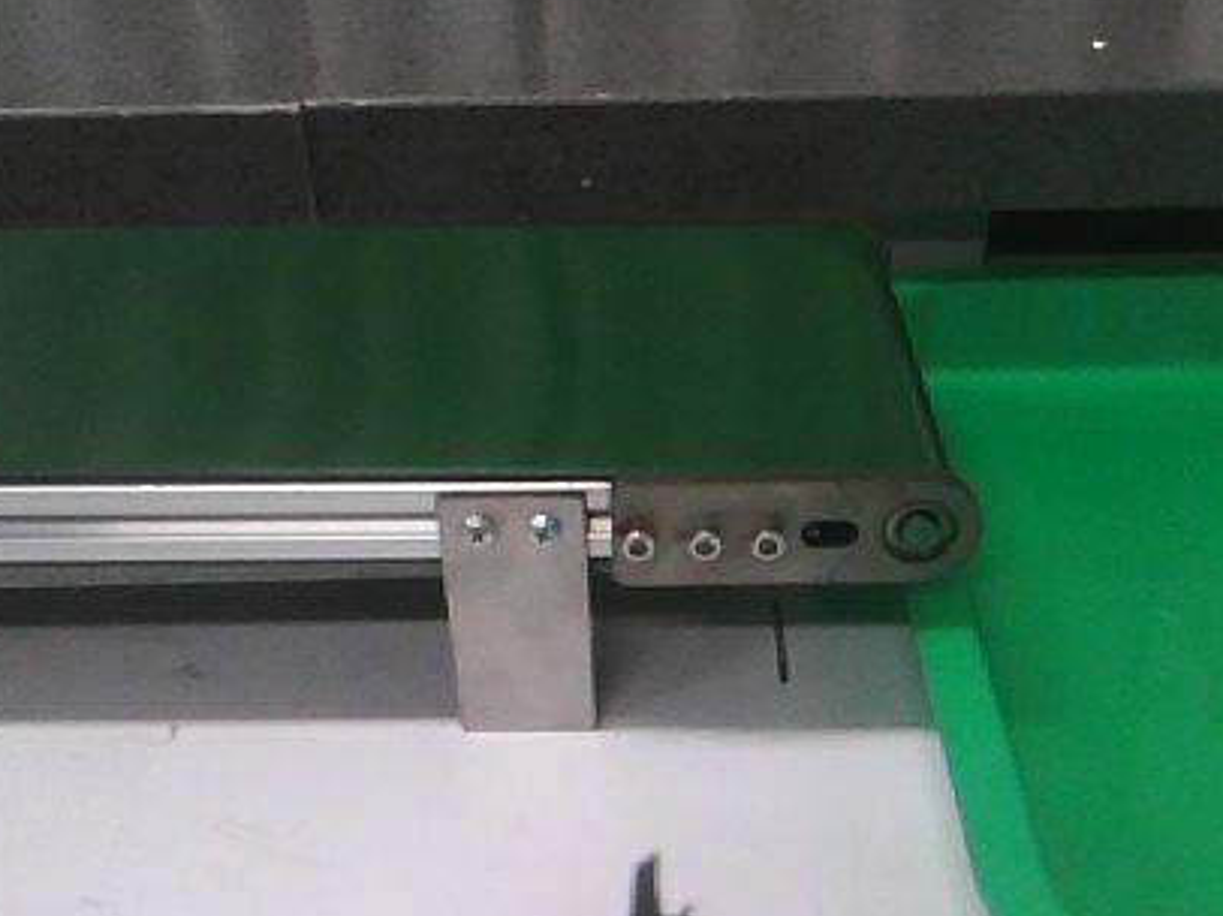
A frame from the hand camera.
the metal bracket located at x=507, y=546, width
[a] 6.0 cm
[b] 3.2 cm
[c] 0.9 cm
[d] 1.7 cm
[b] 3.2 cm
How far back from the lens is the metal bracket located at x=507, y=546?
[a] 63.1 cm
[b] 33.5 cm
[b] 33.5 cm
